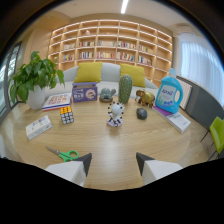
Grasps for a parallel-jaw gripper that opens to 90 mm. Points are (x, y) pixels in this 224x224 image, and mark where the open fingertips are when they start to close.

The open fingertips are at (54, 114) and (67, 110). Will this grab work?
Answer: No

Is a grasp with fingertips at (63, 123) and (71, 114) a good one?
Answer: No

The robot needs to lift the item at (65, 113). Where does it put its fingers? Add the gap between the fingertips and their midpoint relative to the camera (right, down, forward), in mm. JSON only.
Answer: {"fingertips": [[59, 117], [74, 113]], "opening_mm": 74, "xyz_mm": [-203, 14, 357]}

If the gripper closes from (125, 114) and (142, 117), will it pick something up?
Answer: No

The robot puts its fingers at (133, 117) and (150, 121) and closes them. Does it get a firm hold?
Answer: No

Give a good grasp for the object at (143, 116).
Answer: [[134, 112], [148, 117]]

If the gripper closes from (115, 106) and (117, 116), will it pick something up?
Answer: Yes

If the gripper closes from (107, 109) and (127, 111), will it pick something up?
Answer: Yes

